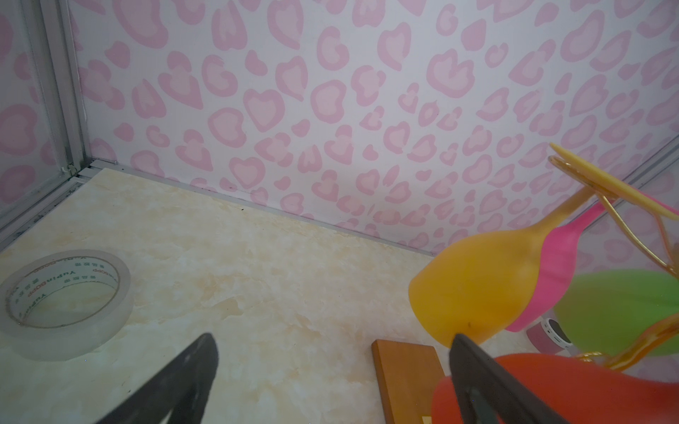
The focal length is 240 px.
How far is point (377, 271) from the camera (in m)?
0.530
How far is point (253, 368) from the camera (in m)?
0.304
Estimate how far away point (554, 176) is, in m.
0.601
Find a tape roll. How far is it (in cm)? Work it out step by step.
Position in the image: (57, 340)
Endpoints: (62, 252), (68, 358)
Size in pixels = sqrt((68 - 62)^2 + (358 - 252)^2) = 106 px
Real size: about 10.7 cm
Distance from the camera = focal length * real size / size in pixels = 240 * 10.7 / 106 = 24.2 cm
